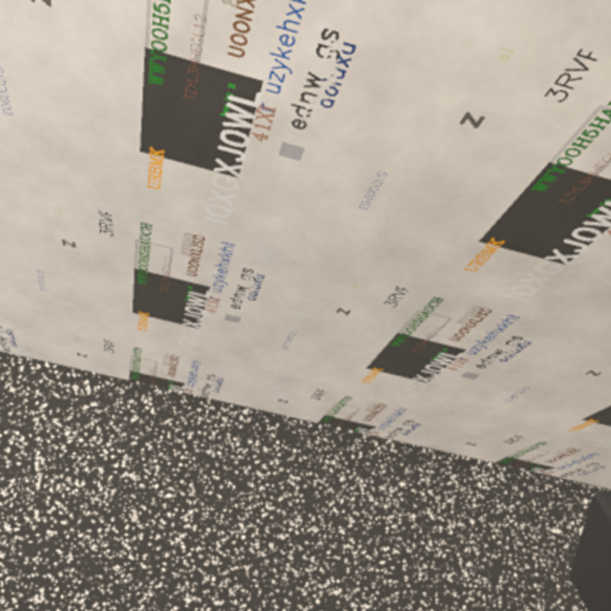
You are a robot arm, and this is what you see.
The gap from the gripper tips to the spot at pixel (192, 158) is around 43.8 cm.
